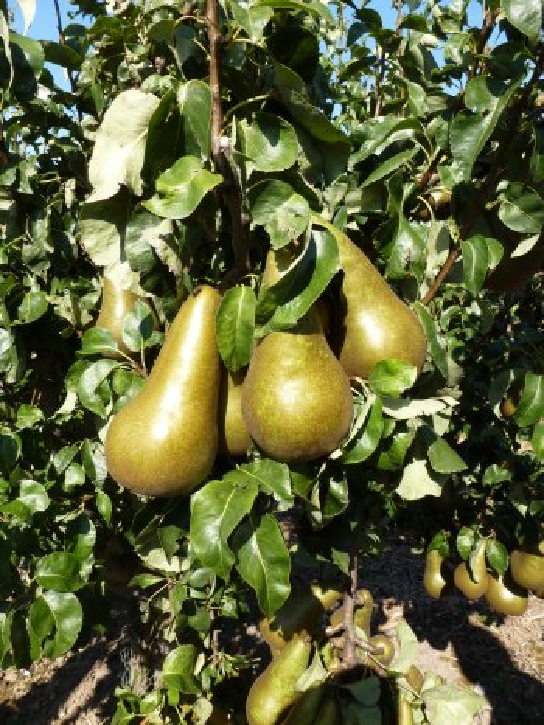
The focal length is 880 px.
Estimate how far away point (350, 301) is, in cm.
56.5
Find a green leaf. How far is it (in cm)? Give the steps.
Position in the image: (122, 145)
Edges: (103, 199), (139, 90)
Size in the image = sqrt((139 - 103)**2 + (199 - 90)**2) = 115 px
Physical size ~ 6.8 cm
Distance from the camera = focal length * physical size / size in the image = 880 * 6.8 / 115 = 52.0 cm
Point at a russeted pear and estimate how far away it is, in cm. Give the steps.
Position in the image: (296, 390)
Edges: (280, 255), (303, 460)
Size in the image = sqrt((303 - 280)**2 + (460 - 255)**2) = 206 px
Physical size ~ 12.1 cm
Distance from the camera = focal length * physical size / size in the image = 880 * 12.1 / 206 = 51.7 cm
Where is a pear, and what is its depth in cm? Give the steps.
Position in the image: (173, 409)
Edges: (146, 494), (212, 287)
Size in the image = sqrt((212 - 146)**2 + (494 - 287)**2) = 217 px
Physical size ~ 13.6 cm
Distance from the camera = focal length * physical size / size in the image = 880 * 13.6 / 217 = 55.2 cm
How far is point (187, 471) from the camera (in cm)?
53.9
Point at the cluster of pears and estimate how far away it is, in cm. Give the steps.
Position in the image: (260, 395)
Edges: (108, 450), (409, 311)
Size in the image = sqrt((409 - 108)**2 + (450 - 311)**2) = 332 px
Physical size ~ 20.6 cm
Distance from the camera = focal length * physical size / size in the image = 880 * 20.6 / 332 = 54.6 cm
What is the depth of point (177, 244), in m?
0.55
